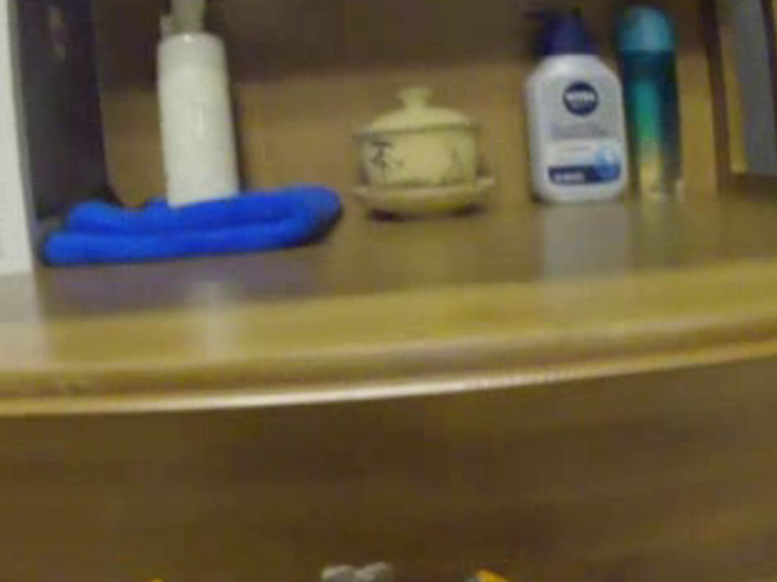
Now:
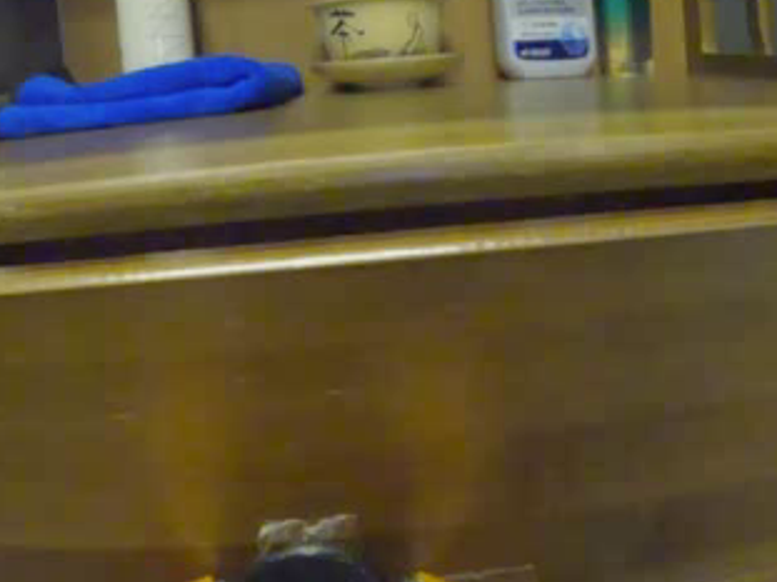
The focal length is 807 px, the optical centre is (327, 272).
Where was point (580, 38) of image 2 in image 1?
[612, 162]
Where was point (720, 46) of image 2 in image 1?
[749, 162]
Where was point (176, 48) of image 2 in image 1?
[220, 173]
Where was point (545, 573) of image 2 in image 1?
out of view
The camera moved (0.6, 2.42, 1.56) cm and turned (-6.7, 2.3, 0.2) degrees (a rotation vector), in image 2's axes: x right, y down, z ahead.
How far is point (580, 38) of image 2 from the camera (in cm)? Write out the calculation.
In image 1: (612, 162)
Lens distortion: too large to triangulate
Depth by eye ≈ 46.4 cm
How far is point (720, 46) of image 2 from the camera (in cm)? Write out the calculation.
In image 1: (749, 162)
Lens distortion: too large to triangulate
Depth by eye ≈ 45.8 cm
